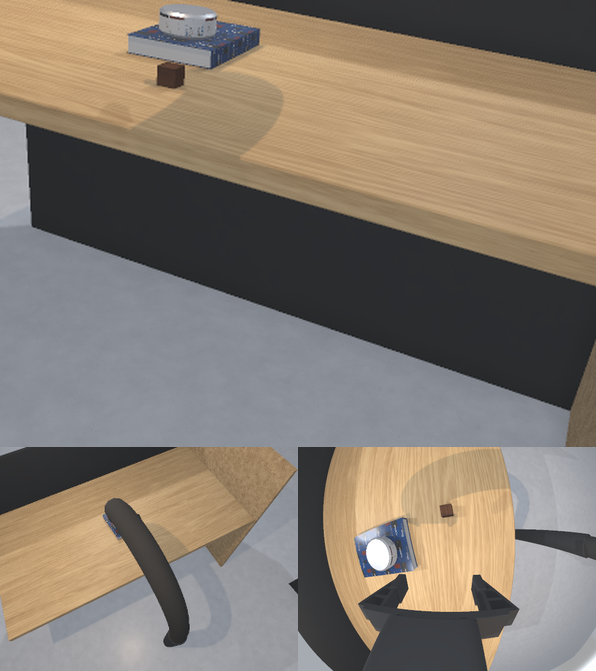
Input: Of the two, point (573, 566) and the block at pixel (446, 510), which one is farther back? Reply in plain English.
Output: Of the pair point (573, 566) and the block at pixel (446, 510), the one farther out is point (573, 566).
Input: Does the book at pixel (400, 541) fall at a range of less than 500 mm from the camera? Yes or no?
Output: yes
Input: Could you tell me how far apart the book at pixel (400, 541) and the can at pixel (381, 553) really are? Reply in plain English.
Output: Going straight from the book at pixel (400, 541) to the can at pixel (381, 553) covers 54 mm.
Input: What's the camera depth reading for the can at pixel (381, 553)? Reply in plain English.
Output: The can at pixel (381, 553) sits 246 mm from the camera.
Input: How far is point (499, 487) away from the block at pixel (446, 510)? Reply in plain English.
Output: The distance from point (499, 487) to the block at pixel (446, 510) is 147 mm.
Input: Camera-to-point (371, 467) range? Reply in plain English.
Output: Along the camera's viewing axis, point (371, 467) is 252 mm out.
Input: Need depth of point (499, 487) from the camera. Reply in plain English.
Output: The distance from the camera to point (499, 487) is 233 mm.
